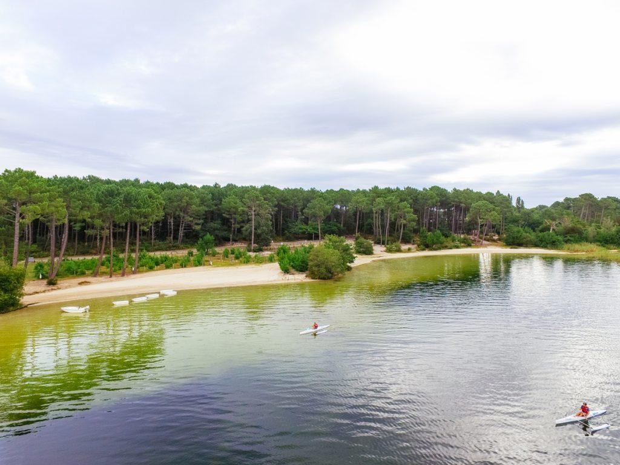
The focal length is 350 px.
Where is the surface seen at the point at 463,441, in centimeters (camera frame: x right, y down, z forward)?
(616, 838, 1420)

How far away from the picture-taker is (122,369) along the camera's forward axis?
22141 mm

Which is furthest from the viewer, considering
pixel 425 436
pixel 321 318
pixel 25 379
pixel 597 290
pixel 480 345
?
pixel 597 290

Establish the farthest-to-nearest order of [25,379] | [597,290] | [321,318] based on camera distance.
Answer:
[597,290]
[321,318]
[25,379]

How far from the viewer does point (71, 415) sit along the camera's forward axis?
16.6 m

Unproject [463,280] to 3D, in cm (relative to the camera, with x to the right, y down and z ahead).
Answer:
(2425, 751, 5588)

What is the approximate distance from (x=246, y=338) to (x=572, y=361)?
2214cm

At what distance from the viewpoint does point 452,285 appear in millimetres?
51031

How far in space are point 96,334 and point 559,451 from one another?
31473 millimetres

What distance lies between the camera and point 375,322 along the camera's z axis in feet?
104

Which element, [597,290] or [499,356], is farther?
[597,290]

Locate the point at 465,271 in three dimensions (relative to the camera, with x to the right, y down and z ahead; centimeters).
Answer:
(2876, 723, 6550)

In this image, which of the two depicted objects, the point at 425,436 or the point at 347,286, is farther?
the point at 347,286

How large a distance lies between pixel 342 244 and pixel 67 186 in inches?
1836

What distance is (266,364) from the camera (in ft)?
73.9

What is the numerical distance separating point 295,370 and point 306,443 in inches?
288

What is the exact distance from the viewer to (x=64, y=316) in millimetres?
35156

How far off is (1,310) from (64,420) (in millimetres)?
28749

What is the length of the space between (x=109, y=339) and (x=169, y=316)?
7.36m

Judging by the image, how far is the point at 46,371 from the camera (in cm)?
2169

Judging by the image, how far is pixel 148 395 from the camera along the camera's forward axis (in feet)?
61.2

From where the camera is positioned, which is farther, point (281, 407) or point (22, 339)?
point (22, 339)

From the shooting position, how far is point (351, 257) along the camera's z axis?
69.7 metres
